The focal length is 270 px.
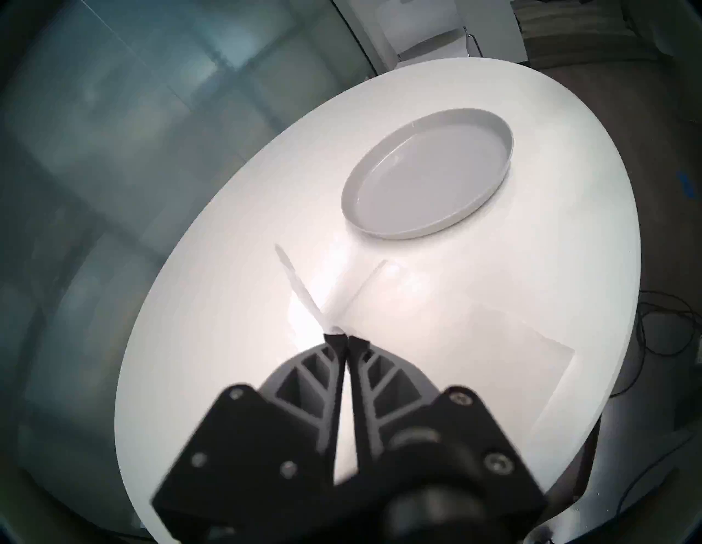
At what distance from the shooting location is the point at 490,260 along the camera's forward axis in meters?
0.189

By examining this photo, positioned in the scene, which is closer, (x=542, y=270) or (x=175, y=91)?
(x=542, y=270)

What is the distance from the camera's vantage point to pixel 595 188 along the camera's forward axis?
168 millimetres

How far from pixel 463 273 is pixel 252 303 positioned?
0.249m

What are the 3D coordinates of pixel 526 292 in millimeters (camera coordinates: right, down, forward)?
(114, 15, 163)

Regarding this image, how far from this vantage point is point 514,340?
152 millimetres

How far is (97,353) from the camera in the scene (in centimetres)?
61.3

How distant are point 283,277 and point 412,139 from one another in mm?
235

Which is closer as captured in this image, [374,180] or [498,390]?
[498,390]

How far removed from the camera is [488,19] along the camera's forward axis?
1.264 meters

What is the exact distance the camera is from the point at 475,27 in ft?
4.353

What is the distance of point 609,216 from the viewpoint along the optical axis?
0.153 meters

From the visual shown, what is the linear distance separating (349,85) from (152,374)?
5.639 ft

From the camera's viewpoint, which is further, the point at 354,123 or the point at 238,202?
the point at 238,202

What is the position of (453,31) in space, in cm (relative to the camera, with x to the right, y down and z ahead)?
(60.8, -139.3, 131.3)

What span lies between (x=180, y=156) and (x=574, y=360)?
1029 mm

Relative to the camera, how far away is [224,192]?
715mm

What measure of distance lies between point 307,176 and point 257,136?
28.98 inches

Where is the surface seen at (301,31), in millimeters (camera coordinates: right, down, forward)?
(-245, -1221, 1186)

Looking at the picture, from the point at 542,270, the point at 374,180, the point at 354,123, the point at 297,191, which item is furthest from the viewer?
the point at 354,123

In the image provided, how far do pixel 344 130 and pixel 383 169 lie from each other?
213mm

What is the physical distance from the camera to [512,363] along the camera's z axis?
0.478ft

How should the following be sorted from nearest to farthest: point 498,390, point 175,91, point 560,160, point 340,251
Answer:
point 498,390, point 560,160, point 340,251, point 175,91
